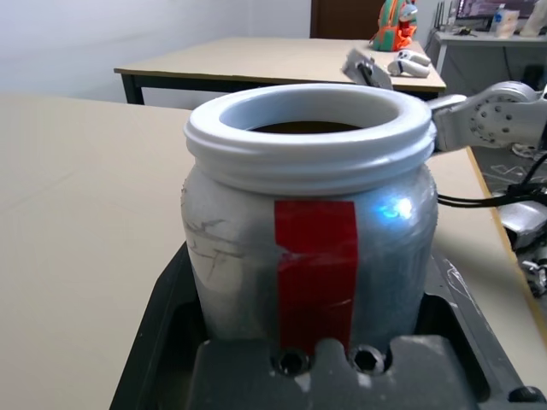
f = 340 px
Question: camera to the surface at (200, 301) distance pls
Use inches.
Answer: 3.2 in

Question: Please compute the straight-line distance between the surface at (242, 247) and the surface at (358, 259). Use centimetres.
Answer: 2.2 cm

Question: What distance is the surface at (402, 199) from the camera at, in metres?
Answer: 0.065 m

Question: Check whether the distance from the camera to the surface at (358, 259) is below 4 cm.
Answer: Nope

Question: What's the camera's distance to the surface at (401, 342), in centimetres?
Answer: 6.1 cm

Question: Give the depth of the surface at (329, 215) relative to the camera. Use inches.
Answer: 2.4 in

